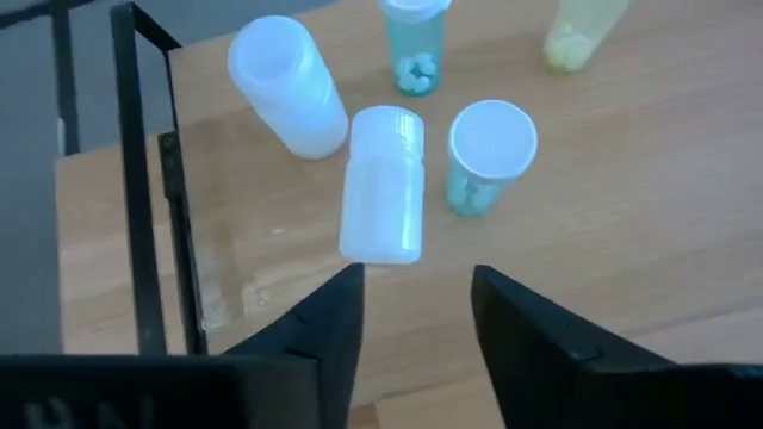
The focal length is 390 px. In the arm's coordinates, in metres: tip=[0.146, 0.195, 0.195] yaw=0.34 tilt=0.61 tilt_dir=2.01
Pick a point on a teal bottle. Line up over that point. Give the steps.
Teal bottle: at (489, 155)
Spot straight below the gripper: (418, 298)
Offset right in the picture ≈ 0.022 m
Offset up in the picture ≈ 0.039 m
Picture right, in the arm's axes = (cos(yaw), sin(yaw)) = (cos(0.34), sin(0.34)) = (0.943, 0.333)
Picture up, in the arm's axes = (-sin(yaw), cos(yaw)) = (-0.333, 0.943)
Move = offset right × picture right + offset up × picture up = 0.022 × (0.943, 0.333) + 0.039 × (-0.333, 0.943) = (0.008, 0.044) m
New position = tip + move = (0.146, 0.195) + (0.008, 0.044) = (0.154, 0.239) m
Distance to move = √(0.008² + 0.044²) = 0.045 m
Lined up to begin with (within 0.02 m)? 0.045 ≥ 0.02, so no
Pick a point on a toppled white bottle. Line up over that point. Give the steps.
Toppled white bottle: at (382, 185)
Spot straight below the gripper: (418, 298)
Offset right in the picture ≈ -0.013 m
Offset up in the picture ≈ 0.041 m
Picture right, in the arm's axes = (cos(yaw), sin(yaw)) = (cos(0.34), sin(0.34)) = (0.943, 0.333)
Picture up, in the arm's axes = (-sin(yaw), cos(yaw)) = (-0.333, 0.943)
Move = offset right × picture right + offset up × picture up = -0.013 × (0.943, 0.333) + 0.041 × (-0.333, 0.943) = (-0.026, 0.034) m
New position = tip + move = (0.146, 0.195) + (-0.026, 0.034) = (0.120, 0.229) m
Distance to move = √((-0.026)² + 0.034²) = 0.043 m
Lined up to begin with (within 0.02 m)? 0.043 ≥ 0.02, so no
